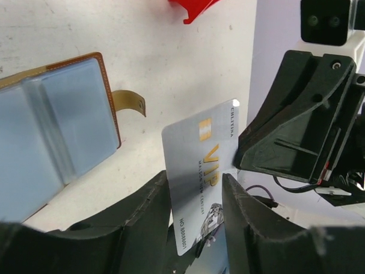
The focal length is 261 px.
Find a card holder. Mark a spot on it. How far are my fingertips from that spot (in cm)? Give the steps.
Where the fingertips would meet: at (195, 177), depth ≈ 14.9 cm
Card holder: at (65, 114), depth ≈ 21.4 cm
Forward = object depth - fingertip depth = 21.4 - 14.9 = 6.5 cm
Right of the fingertips ≈ -11.0 cm
Down from the fingertips ≈ -4.4 cm
Distance = sqrt(forward^2 + right^2 + down^2) = sqrt(6.5^2 + (-11.0)^2 + (-4.4)^2) = 13.5 cm
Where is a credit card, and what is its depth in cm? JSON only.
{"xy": [200, 159], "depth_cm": 14.2}
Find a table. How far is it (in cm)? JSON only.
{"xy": [72, 30], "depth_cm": 21.6}
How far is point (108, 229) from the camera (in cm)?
6.8
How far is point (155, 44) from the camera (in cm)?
32.1
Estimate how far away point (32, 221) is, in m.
0.218
